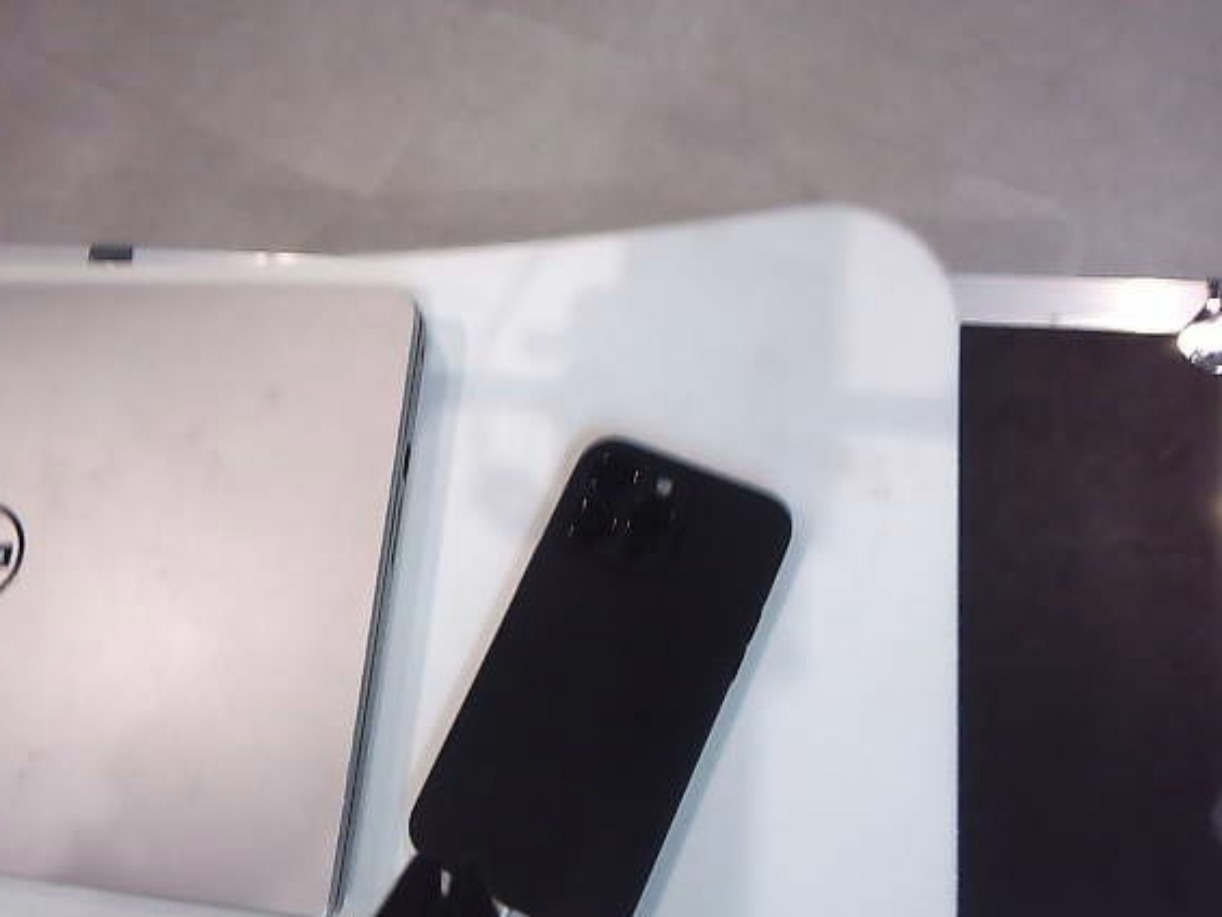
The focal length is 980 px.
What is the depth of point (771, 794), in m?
0.324
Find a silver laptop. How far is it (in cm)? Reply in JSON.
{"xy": [124, 485], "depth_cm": 37.6}
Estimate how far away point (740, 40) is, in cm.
119.5
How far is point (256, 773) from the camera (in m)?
0.337
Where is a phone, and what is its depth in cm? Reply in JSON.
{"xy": [556, 783], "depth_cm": 32.8}
